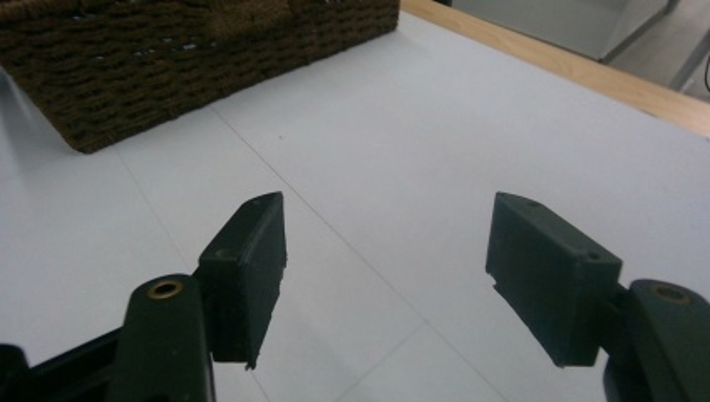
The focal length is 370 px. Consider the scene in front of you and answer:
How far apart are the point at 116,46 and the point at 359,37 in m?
0.25

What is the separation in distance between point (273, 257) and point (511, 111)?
1.037ft

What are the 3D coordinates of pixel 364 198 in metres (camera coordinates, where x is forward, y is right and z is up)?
(0.273, 0.007, 0.001)

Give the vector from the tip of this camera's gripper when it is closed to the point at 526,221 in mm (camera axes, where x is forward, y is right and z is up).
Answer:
(-27, 31, 1)

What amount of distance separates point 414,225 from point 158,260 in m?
0.17

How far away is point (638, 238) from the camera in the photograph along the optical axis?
0.24m

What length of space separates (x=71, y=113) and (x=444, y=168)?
0.30 meters

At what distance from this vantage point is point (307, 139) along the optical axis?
31.9 centimetres

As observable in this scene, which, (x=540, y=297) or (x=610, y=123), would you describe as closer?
(x=540, y=297)

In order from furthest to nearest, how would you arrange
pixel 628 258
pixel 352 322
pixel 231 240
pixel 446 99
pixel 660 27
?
pixel 660 27 → pixel 446 99 → pixel 628 258 → pixel 352 322 → pixel 231 240

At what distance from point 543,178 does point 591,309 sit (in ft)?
0.78

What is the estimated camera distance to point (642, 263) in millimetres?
230

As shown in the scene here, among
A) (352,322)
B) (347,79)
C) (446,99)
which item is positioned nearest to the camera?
(352,322)

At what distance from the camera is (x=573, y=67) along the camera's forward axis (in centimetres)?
42.6

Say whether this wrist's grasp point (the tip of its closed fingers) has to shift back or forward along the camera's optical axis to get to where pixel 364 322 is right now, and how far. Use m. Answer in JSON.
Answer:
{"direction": "forward", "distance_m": 0.098}

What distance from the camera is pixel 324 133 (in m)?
0.33

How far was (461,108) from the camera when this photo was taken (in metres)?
0.34

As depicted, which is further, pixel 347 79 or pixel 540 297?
pixel 347 79

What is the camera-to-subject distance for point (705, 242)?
0.787ft

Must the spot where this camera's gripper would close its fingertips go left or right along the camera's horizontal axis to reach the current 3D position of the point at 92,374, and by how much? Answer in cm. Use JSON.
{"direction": "left", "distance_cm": 5.2}

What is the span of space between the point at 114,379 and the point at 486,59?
43.4 centimetres

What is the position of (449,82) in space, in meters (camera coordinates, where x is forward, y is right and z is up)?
(0.373, 0.098, 0.121)

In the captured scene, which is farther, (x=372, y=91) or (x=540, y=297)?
(x=372, y=91)

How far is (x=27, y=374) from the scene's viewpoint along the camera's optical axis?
0.06m

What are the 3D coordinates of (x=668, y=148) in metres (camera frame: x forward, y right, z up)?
(0.301, 0.263, 0.043)

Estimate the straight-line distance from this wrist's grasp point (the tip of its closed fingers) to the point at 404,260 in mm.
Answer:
131

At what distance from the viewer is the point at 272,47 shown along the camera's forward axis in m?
0.36
